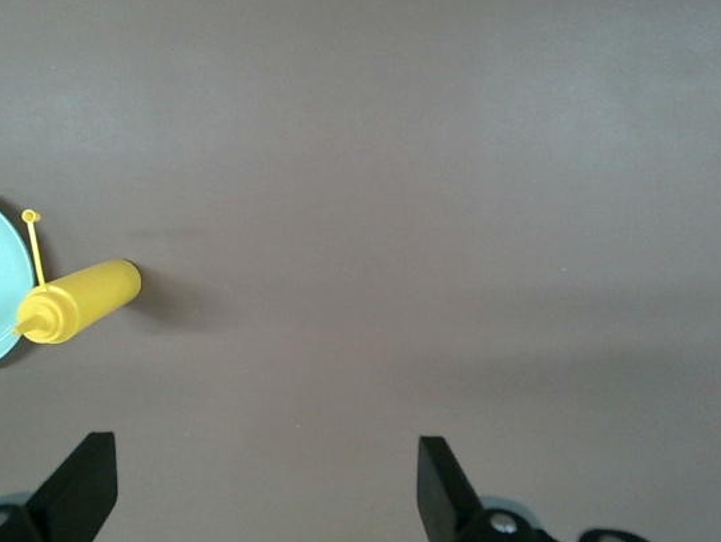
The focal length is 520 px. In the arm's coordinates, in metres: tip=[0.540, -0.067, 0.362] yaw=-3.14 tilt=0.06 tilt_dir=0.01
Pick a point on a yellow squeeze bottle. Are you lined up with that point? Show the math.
Yellow squeeze bottle: at (60, 306)
Where the gripper would land: (313, 276)
Offset right in the image ≈ -0.188 m
Offset up in the image ≈ -0.001 m
Image right, in the arm's axes = (cos(yaw), sin(yaw)) = (cos(-3.14), sin(-3.14)) = (-1.000, -0.002)
Image up, in the arm's axes = (-sin(yaw), cos(yaw)) = (0.002, -1.000)
Move = offset right × image right + offset up × image up = -0.188 × (-1.000, -0.002) + (-0.001) × (0.002, -1.000) = (0.188, 0.001) m
Goal = tip + move = (0.540, -0.067) + (0.188, 0.001) = (0.728, -0.066) m
Length of the move = √(0.188² + 0.001²) = 0.188 m
Lined up (within 0.02 m)? 0.188 ≥ 0.02, so no
